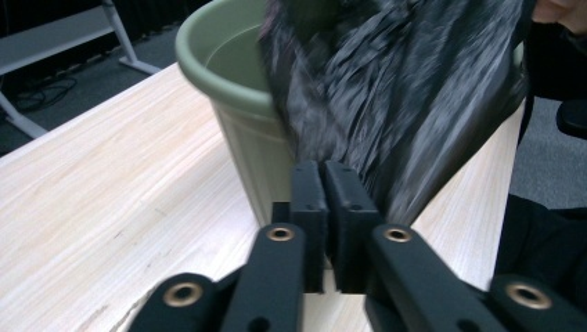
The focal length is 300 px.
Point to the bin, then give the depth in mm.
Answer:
(222, 62), 254 mm

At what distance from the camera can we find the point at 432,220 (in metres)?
0.320

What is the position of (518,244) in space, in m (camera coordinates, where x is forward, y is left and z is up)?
(0.408, -0.308, -0.107)

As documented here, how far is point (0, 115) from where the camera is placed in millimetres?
1696

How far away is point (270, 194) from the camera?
20.4 centimetres

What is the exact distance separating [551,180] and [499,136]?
1034 mm

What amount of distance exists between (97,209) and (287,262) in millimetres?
368

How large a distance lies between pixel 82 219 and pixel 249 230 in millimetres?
195

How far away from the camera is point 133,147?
425mm

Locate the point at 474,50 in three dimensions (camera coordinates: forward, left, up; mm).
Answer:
(116, -70, 45)

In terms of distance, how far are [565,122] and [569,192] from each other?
0.936 meters

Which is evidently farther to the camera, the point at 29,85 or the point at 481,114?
the point at 29,85

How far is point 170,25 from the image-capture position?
2500 millimetres

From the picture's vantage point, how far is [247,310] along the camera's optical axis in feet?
0.162

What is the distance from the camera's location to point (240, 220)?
33.0 cm

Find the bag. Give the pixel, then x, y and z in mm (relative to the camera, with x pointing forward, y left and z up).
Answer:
(407, 89), at (119, -45, 30)

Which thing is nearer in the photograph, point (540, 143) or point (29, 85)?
point (540, 143)

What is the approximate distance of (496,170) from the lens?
36.4 cm

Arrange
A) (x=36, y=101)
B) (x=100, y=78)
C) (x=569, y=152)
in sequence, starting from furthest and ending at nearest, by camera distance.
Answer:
(x=100, y=78), (x=36, y=101), (x=569, y=152)
